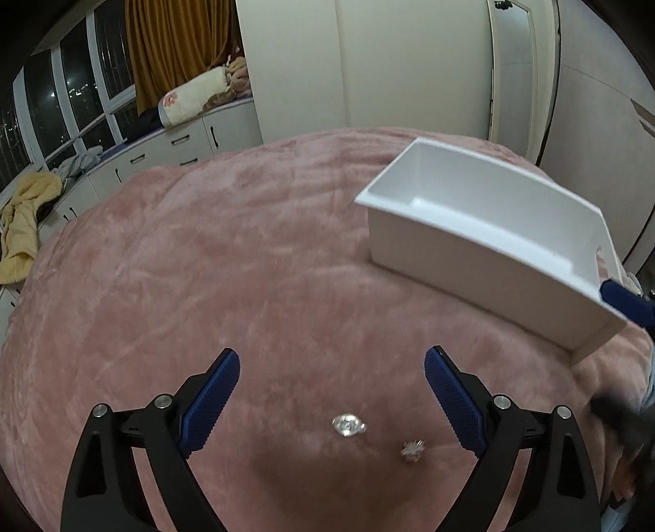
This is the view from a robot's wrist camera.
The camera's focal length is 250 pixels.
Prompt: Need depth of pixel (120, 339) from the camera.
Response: About 224 mm.

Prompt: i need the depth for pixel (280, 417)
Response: About 192 mm.

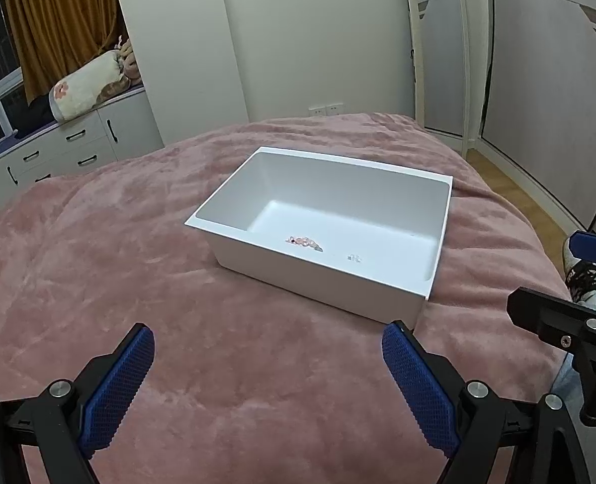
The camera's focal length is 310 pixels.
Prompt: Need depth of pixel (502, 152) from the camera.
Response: About 1492 mm.

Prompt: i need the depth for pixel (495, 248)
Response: About 367 mm.

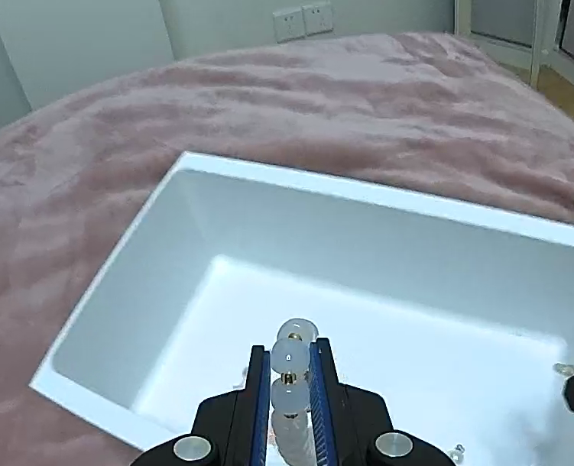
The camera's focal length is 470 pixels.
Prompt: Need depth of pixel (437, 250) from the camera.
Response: About 273 mm.

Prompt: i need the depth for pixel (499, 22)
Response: About 1478 mm.

